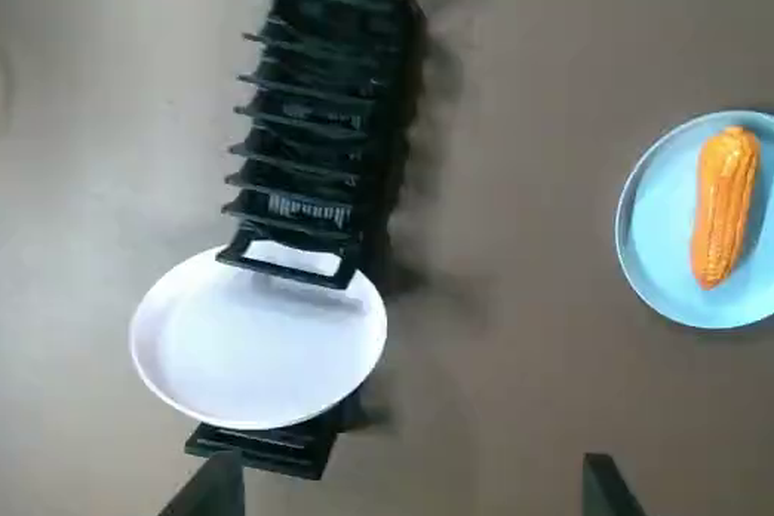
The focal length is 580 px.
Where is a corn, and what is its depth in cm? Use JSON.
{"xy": [724, 203], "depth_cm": 45.3}
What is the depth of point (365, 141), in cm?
45.6
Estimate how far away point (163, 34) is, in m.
0.478
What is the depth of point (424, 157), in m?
0.495
